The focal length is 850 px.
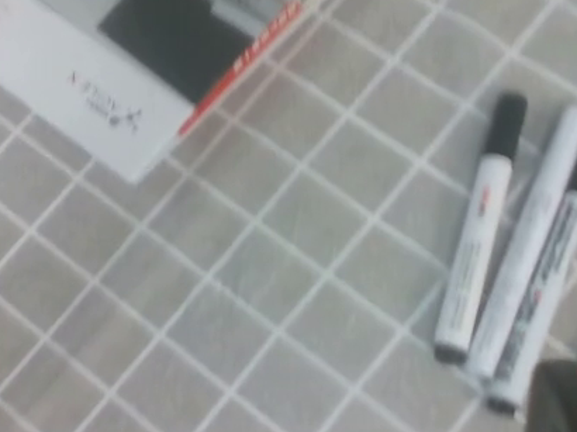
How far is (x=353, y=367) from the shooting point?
41.9cm

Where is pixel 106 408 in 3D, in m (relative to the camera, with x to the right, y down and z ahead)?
(-0.093, 0.099, 0.427)

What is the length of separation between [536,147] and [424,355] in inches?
4.88

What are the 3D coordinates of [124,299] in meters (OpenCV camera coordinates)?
(-0.087, 0.044, 0.446)

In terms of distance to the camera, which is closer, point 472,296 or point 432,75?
point 472,296

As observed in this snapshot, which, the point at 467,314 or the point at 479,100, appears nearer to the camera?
the point at 467,314

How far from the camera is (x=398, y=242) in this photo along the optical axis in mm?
438

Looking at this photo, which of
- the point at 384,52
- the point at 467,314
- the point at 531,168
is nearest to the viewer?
the point at 467,314

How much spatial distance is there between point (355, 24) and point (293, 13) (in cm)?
3.5

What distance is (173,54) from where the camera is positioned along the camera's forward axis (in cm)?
47.1

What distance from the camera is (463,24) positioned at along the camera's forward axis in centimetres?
47.7

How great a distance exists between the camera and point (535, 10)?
0.47 m

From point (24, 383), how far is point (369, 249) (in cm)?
19.3

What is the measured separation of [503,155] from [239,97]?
14.6 cm

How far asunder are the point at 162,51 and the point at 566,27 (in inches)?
8.56

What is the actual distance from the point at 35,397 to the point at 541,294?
259mm

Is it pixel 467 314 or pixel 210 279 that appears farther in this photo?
pixel 210 279

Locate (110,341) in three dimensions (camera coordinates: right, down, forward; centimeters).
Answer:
(-9.3, 6.6, 43.9)

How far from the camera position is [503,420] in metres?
0.40

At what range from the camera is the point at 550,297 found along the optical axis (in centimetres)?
41.0

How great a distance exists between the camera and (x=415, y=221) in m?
0.44

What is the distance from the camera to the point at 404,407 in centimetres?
41.0

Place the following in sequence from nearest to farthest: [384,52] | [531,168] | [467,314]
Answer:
[467,314]
[531,168]
[384,52]
